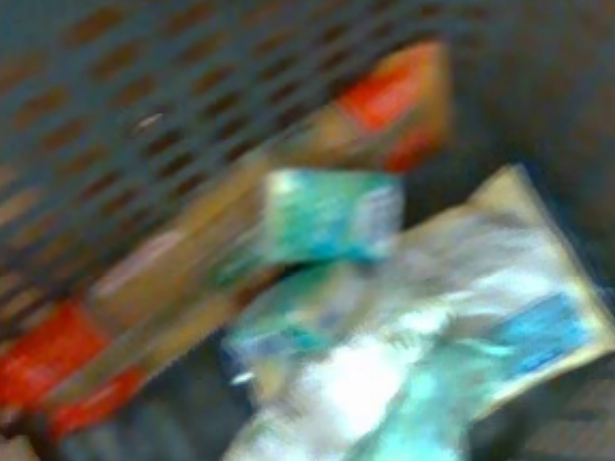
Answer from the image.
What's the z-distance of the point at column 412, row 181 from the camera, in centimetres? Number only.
47.1
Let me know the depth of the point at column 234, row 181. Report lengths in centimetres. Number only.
42.2
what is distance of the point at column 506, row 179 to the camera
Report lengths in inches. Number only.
17.3
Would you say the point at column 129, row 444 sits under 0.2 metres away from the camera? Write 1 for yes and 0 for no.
0
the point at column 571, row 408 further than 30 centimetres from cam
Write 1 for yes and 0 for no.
1
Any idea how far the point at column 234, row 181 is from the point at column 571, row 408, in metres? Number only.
0.245
